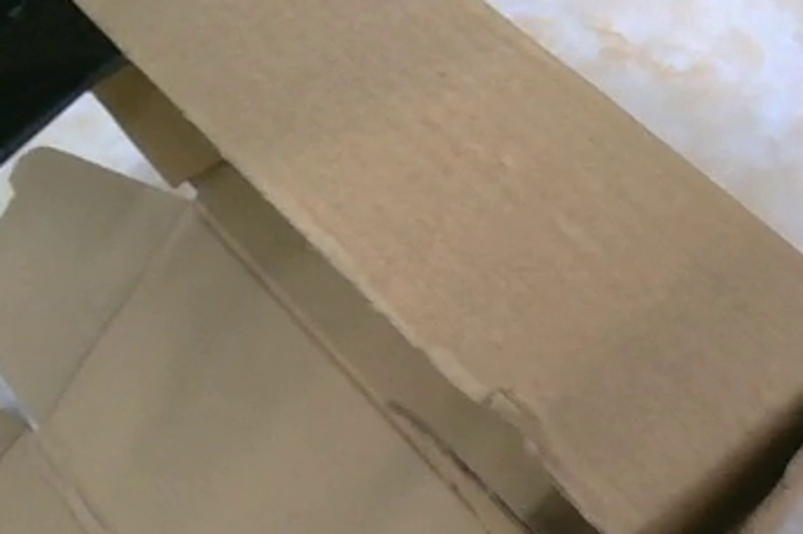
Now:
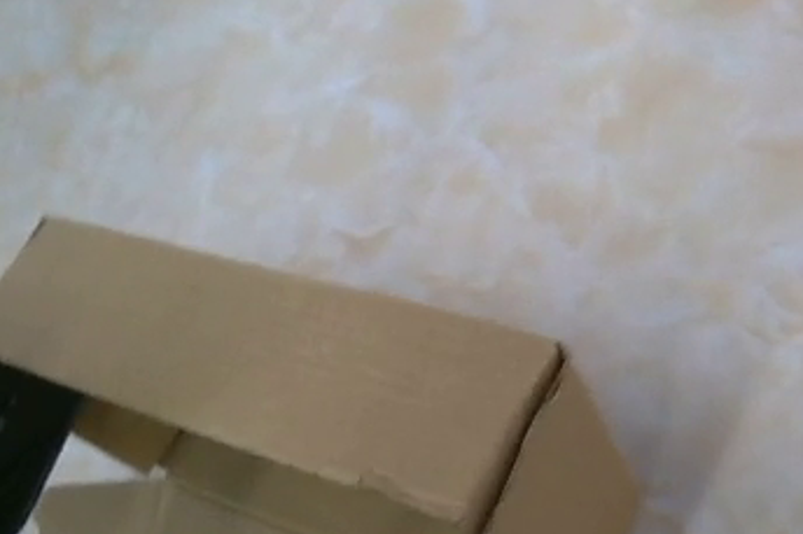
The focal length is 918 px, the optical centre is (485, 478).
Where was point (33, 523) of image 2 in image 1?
[3, 183]
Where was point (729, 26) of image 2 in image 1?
out of view
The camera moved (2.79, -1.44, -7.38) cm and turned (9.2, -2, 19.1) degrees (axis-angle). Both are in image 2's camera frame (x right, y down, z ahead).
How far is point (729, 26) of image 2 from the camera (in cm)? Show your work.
Same point in image 1: out of view, so can't triangulate
Depth ≈ 32.7 cm
